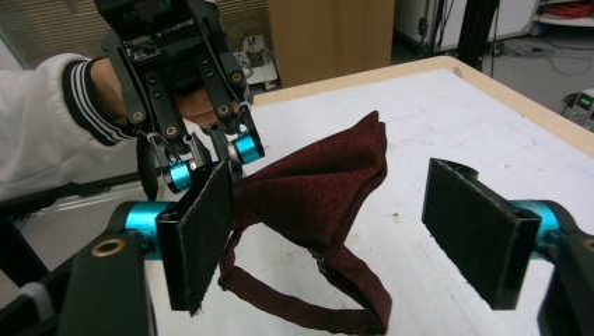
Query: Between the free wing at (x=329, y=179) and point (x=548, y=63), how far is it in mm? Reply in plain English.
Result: Point (x=548, y=63) and the free wing at (x=329, y=179) are 2575 mm apart.
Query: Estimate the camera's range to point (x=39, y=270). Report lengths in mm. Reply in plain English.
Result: As far as I can tell, point (x=39, y=270) is 643 mm from the camera.
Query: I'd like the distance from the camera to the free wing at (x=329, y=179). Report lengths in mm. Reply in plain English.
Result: In camera coordinates, the free wing at (x=329, y=179) has a depth of 103 mm.
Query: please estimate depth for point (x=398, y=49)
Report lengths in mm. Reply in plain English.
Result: From the viewpoint of this photo, point (x=398, y=49) is 2268 mm away.
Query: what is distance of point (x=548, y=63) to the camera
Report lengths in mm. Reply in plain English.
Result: The camera sees point (x=548, y=63) at a depth of 1974 mm.
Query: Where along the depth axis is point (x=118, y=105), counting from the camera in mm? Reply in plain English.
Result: From the viewpoint of this photo, point (x=118, y=105) is 256 mm away.
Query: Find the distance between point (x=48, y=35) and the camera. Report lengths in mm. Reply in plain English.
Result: Point (x=48, y=35) lies at roughly 2016 mm from the camera.
